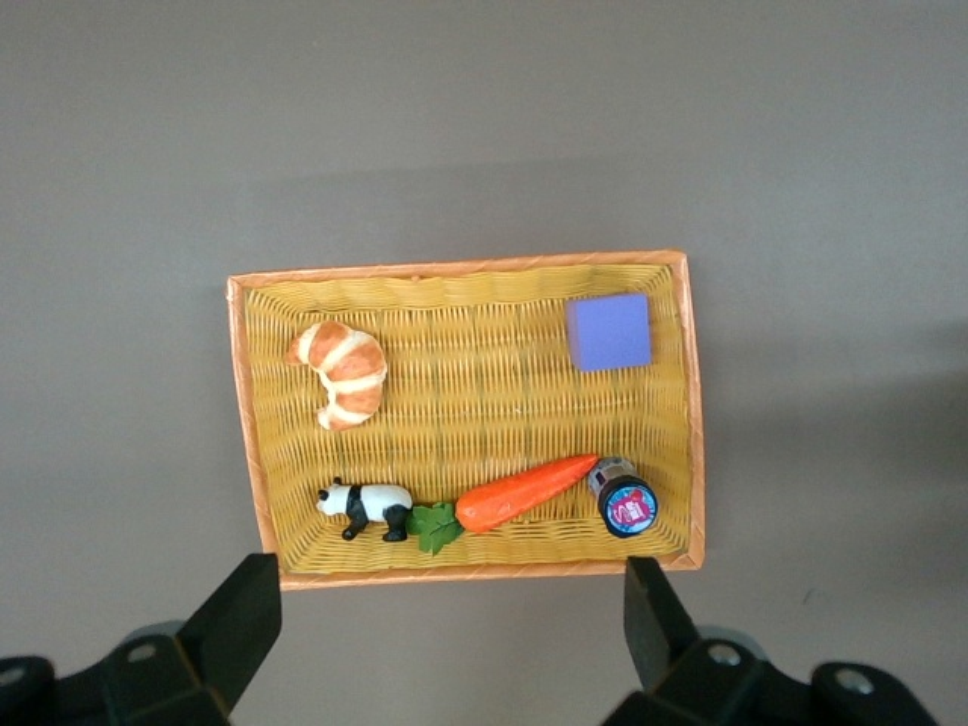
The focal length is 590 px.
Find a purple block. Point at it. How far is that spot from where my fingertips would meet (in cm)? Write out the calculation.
Where the fingertips would meet: at (452, 591), depth ≈ 16.4 cm
Purple block: at (610, 336), depth ≈ 49.9 cm
Forward = object depth - fingertip depth = 49.9 - 16.4 = 33.5 cm
Right of the fingertips ≈ 11.4 cm
Down from the fingertips ≈ -9.0 cm
Distance = √(forward² + right² + down²) = √(33.5² + 11.4² + (-9.0)²) = 36.5 cm
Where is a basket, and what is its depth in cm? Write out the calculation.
Location: (489, 401)
Edge pixels: (244, 434), (699, 407)
Size in the image = √((699 - 244)² + (434 - 407)²) = 456 px
Physical size ≈ 39.5 cm
Depth = focal length · physical size / size in the image = 590 · 39.5 / 456 = 51.1 cm
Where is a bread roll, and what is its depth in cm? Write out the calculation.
Location: (348, 359)
Edge pixels: (317, 324), (367, 417)
Size in the image = √((367 - 317)² + (417 - 324)²) = 106 px
Physical size ≈ 9.5 cm
Depth = focal length · physical size / size in the image = 590 · 9.5 / 106 = 52.9 cm
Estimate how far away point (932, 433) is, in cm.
57.6
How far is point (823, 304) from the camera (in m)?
0.563
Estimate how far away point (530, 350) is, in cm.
56.2
